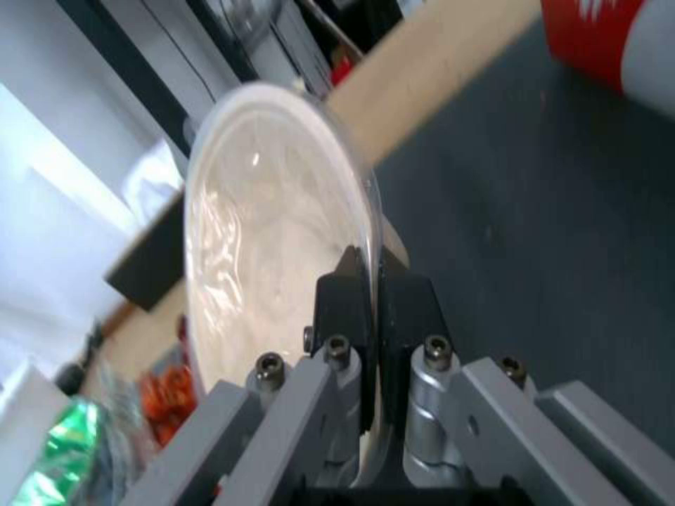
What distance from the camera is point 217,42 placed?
3.469 ft

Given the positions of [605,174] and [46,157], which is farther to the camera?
[46,157]

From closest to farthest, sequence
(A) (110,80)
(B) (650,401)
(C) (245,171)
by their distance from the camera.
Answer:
1. (B) (650,401)
2. (C) (245,171)
3. (A) (110,80)

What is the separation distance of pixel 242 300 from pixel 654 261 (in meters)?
0.202

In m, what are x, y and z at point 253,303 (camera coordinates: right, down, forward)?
(-0.050, 0.022, 0.198)

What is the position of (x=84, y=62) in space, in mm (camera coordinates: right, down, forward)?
(-490, -276, 645)

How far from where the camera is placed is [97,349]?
2.176ft

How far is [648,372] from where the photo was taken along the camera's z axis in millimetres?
127

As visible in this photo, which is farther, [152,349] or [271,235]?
[152,349]

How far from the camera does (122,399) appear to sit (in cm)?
28.7

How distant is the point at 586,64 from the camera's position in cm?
20.0

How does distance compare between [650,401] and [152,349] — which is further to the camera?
[152,349]

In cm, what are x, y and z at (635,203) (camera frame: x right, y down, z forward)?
(14.2, -1.8, 16.1)

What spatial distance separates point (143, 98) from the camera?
659 millimetres

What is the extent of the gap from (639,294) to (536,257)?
0.045m

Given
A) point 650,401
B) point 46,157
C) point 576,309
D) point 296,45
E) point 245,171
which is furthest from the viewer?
point 296,45

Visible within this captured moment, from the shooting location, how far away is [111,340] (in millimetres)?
640

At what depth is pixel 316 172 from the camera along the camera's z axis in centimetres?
16.0

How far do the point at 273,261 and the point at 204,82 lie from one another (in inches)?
33.52

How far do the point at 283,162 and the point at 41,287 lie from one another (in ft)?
2.414

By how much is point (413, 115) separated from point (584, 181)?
7.07 inches

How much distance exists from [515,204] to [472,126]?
8.1cm

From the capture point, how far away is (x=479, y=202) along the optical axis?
22.5cm
